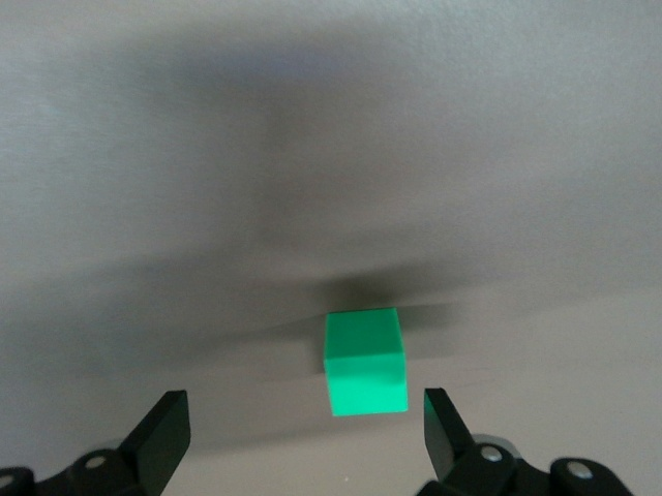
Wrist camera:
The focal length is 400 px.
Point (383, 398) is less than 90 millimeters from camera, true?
Nope
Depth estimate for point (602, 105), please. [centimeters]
16 centimeters
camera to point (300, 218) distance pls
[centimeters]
19 centimeters
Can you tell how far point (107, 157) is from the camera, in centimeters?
17 centimeters
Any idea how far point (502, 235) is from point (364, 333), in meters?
0.08 meters
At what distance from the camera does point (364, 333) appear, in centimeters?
19 centimeters
